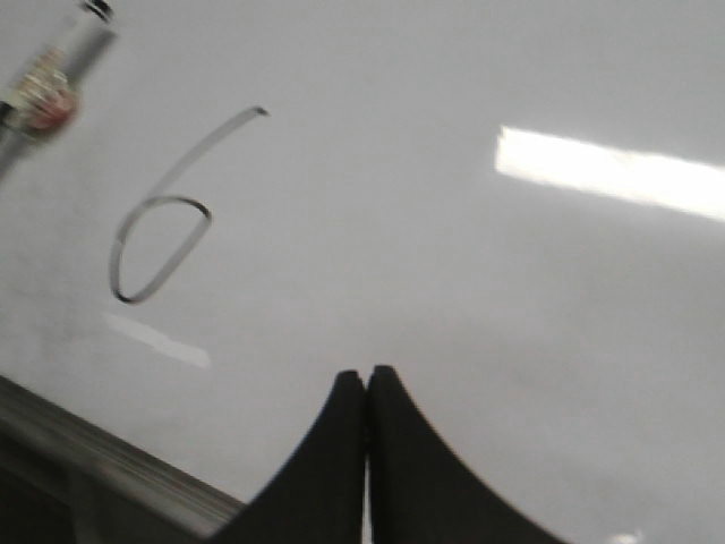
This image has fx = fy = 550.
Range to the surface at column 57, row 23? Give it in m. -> 0.373 m from the camera.
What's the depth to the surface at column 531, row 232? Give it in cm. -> Somewhere near 23.8 cm.
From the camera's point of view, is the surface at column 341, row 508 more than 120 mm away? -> no
